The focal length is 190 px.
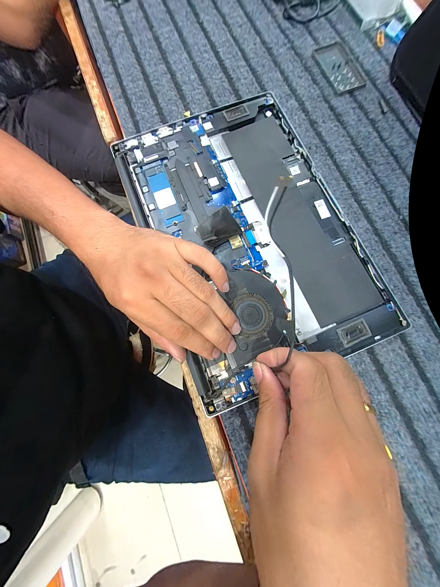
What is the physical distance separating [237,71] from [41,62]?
0.560 meters

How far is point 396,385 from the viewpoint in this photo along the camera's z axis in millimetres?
183

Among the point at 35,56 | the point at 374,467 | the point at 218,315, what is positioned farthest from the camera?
the point at 35,56

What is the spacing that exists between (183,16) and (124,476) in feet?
2.557

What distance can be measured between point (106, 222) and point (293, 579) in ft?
0.813

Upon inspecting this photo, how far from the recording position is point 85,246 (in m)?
0.171

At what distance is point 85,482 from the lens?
348 mm

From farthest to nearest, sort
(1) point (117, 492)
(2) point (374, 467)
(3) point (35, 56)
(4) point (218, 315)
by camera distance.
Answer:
(1) point (117, 492) > (3) point (35, 56) > (4) point (218, 315) > (2) point (374, 467)

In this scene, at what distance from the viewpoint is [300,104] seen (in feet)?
0.822

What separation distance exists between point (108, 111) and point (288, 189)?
27.2 centimetres

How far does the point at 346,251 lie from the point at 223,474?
249 millimetres

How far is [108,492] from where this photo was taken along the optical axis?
33.72 inches

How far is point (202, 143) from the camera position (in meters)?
0.231

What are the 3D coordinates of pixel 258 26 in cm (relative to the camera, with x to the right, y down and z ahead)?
(5.7, -39.3, 28.0)

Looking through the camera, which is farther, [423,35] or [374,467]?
[423,35]

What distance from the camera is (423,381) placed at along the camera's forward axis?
0.601 ft

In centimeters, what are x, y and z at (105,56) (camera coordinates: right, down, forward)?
(-16.7, -34.7, 27.7)

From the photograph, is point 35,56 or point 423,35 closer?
point 423,35

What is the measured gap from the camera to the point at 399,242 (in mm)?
211

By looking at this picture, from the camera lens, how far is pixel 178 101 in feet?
0.841

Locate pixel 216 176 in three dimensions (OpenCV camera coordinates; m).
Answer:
(-0.004, -0.132, 0.215)

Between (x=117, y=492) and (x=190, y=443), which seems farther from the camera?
(x=117, y=492)

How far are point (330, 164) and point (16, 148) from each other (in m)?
0.362
